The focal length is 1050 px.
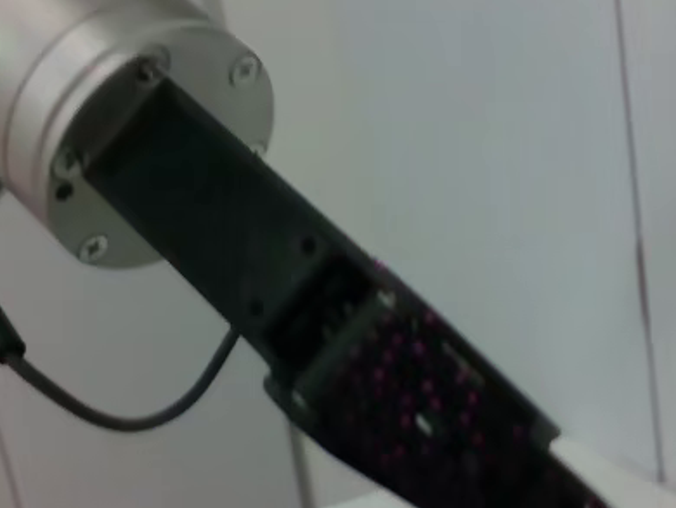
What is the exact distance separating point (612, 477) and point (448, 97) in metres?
0.262

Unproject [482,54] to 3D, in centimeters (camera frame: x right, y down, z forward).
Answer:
(8.6, -11.9, 63.2)

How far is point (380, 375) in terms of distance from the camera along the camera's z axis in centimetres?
16.7

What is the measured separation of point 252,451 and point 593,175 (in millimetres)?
937

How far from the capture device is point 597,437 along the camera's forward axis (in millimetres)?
642

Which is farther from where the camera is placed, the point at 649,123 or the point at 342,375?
the point at 649,123

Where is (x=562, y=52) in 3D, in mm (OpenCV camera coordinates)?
(119, -106, 560)

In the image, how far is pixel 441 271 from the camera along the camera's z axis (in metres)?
0.769

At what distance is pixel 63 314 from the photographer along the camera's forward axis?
4.277ft

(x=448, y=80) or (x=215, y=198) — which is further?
(x=448, y=80)

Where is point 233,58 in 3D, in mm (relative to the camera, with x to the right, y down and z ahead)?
(-22, -40, 222)

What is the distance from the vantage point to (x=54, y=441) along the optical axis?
4.397ft

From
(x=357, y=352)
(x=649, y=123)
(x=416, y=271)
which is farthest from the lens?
(x=416, y=271)

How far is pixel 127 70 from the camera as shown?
0.659 feet

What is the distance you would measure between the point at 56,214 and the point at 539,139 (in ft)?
1.414

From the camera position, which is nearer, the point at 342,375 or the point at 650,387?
the point at 342,375

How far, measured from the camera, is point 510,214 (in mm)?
653

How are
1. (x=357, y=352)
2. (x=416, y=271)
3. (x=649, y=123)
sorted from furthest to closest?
1. (x=416, y=271)
2. (x=649, y=123)
3. (x=357, y=352)

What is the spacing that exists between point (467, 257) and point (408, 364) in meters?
0.564

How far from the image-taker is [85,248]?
0.221 metres

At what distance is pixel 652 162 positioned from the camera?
515mm

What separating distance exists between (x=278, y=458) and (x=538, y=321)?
82.2 cm

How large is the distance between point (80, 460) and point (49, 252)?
276 mm
